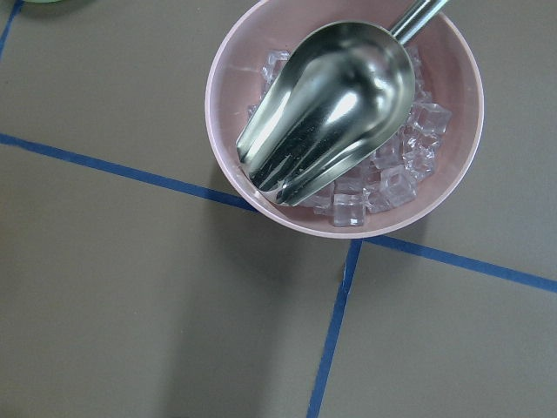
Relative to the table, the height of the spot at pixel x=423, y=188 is 5.5 cm.
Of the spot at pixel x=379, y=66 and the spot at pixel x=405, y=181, the spot at pixel x=379, y=66 is higher.
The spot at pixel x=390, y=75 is 9.2 cm above the table.
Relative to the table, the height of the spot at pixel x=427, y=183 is 5.5 cm.
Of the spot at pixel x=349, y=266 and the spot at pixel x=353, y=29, the spot at pixel x=353, y=29 is higher.
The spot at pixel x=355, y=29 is 9.8 cm above the table.
